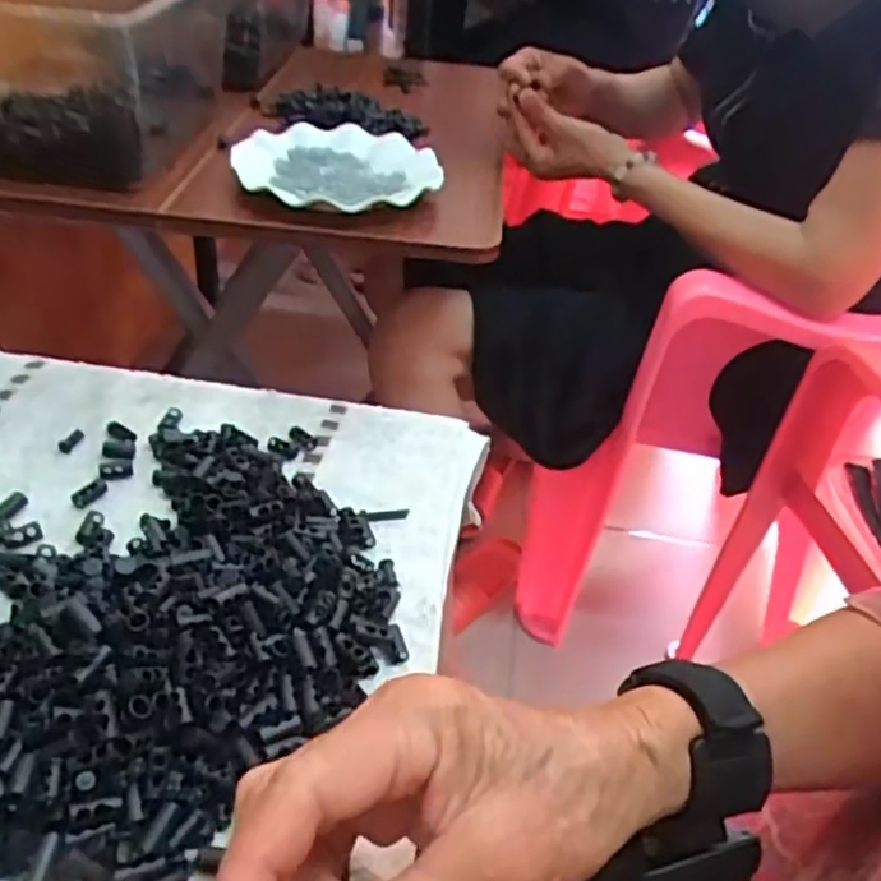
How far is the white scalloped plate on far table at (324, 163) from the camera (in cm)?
76.7
